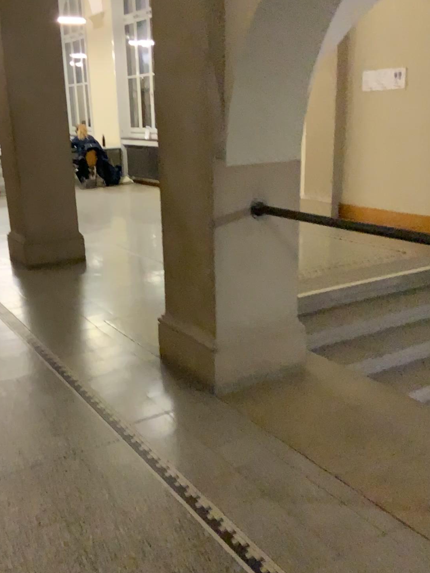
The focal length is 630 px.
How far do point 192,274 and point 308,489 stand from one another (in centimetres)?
128

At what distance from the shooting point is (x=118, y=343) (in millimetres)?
3977

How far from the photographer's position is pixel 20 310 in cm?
459

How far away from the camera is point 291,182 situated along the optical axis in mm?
3278

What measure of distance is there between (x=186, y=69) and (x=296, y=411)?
5.63 ft

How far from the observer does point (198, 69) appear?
9.52ft

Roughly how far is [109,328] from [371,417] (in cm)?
195

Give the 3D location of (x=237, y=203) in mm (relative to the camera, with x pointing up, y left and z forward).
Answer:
(407, -109, 3111)

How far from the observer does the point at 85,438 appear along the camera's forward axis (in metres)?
2.82

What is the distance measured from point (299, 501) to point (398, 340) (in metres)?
2.75

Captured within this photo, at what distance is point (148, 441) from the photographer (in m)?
2.78

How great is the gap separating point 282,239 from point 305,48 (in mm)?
929

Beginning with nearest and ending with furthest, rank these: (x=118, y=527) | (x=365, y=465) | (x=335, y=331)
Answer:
(x=118, y=527) < (x=365, y=465) < (x=335, y=331)

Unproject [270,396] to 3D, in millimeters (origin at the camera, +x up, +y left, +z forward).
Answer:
(-562, -281, 3217)

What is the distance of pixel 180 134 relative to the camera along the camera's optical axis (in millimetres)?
3139

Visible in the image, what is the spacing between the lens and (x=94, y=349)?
3876mm

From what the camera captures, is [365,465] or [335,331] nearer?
[365,465]

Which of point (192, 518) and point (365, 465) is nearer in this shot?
point (192, 518)

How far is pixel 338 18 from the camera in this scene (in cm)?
291

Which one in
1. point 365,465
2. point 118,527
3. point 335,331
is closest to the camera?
point 118,527

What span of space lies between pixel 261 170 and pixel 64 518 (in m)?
1.82

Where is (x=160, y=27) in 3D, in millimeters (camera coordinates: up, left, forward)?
(1310, 279, 3214)
